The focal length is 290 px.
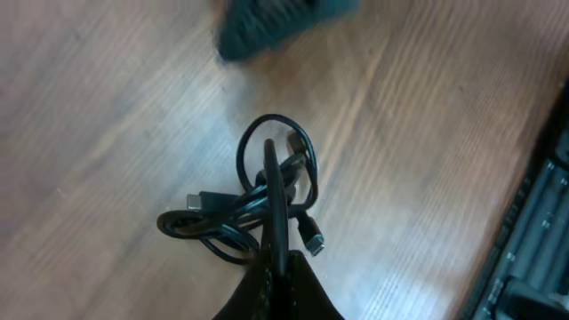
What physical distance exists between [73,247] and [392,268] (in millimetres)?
281

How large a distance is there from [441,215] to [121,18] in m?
0.363

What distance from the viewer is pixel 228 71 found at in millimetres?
274

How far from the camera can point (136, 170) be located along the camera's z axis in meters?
0.250

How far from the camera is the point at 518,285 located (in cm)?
26.6

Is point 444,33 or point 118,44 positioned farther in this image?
point 444,33

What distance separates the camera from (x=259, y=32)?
6.69 inches

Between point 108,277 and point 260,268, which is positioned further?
point 108,277

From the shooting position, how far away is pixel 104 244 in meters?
0.239

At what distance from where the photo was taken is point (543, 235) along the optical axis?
0.936 ft

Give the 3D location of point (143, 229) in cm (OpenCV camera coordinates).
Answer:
(-12.1, 5.9, 24.5)

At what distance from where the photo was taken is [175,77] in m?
0.266

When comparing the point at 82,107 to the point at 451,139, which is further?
the point at 451,139

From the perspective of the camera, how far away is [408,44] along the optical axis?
31.0 centimetres

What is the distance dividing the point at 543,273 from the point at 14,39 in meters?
0.532

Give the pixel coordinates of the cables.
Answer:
(218, 213)

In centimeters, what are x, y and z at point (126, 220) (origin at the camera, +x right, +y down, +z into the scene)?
(-13.5, 5.1, 24.4)

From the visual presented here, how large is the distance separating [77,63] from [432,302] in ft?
1.301
